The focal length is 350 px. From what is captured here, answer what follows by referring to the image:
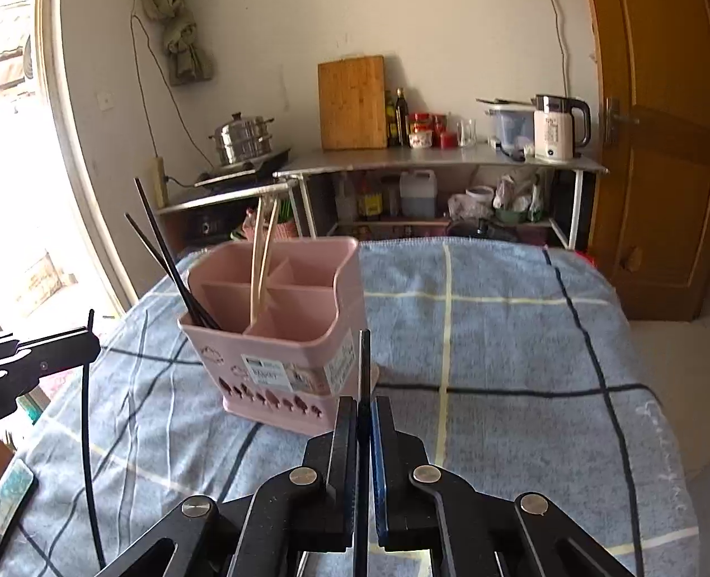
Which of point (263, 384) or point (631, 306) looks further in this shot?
point (631, 306)

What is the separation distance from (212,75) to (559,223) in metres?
1.829

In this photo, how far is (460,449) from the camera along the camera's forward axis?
24.4 cm

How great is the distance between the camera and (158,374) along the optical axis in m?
0.376

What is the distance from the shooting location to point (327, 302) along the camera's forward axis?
0.832 feet

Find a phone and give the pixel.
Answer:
(7,506)

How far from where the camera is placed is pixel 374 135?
1426mm

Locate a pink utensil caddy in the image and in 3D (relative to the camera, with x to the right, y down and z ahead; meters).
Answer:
(278,371), at (-0.058, 0.062, 0.251)

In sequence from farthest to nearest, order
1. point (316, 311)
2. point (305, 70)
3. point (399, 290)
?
point (305, 70)
point (399, 290)
point (316, 311)

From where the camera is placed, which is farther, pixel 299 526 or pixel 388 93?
pixel 388 93

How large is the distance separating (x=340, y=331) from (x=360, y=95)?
143.4 cm

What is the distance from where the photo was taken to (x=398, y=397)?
30.5 cm

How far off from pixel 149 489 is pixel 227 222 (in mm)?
1420

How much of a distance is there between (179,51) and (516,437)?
1993 millimetres

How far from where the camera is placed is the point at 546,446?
0.743ft

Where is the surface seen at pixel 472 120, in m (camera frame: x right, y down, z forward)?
(0.498, -0.735, 1.302)

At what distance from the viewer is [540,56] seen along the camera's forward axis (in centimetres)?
110.0

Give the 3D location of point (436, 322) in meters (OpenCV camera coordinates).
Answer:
(0.094, 0.038, 0.387)

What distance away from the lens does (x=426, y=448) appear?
25.0 cm
